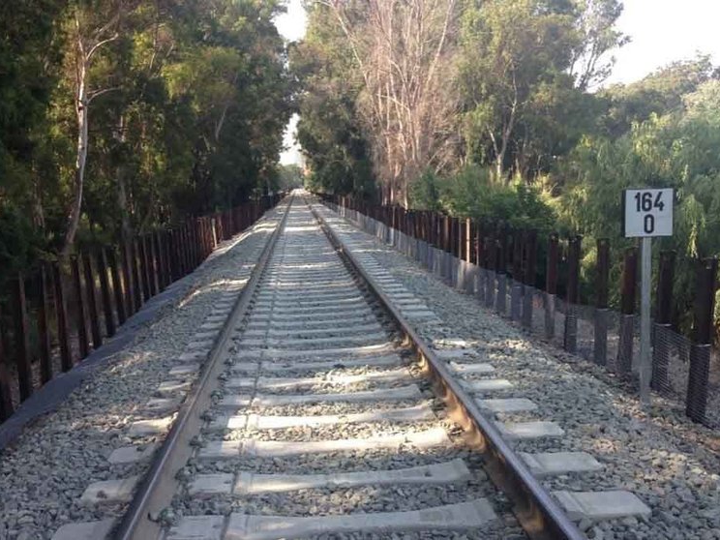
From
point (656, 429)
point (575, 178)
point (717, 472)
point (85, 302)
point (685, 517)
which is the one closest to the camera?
point (685, 517)

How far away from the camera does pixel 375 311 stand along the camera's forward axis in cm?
1221

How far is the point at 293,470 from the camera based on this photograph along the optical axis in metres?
5.50

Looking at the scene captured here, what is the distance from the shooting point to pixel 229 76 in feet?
150

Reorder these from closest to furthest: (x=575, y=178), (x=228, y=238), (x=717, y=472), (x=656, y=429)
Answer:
(x=717, y=472)
(x=656, y=429)
(x=575, y=178)
(x=228, y=238)

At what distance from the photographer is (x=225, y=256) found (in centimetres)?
2598

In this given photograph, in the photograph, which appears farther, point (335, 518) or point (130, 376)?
point (130, 376)

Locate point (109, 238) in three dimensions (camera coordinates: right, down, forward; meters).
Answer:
(-10.08, -1.27, 32.70)

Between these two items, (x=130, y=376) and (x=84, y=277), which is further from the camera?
(x=84, y=277)

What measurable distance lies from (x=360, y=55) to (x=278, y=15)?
20729 mm

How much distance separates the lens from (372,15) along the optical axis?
3770cm

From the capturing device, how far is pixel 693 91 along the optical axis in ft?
245

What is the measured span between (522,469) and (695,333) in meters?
3.33

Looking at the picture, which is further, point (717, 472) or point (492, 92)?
point (492, 92)

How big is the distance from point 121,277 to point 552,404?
10.9 metres

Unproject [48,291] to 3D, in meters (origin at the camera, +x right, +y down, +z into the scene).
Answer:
(-6.35, 0.44, 16.50)

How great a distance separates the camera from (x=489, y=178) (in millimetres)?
33266

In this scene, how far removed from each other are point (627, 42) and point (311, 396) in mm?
61793

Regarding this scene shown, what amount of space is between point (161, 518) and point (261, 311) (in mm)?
8034

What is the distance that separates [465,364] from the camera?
8635mm

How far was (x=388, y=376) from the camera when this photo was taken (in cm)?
805

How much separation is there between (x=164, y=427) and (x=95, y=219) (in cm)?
2754

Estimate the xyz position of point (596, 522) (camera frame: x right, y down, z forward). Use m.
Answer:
(1.28, 1.37, 4.54)
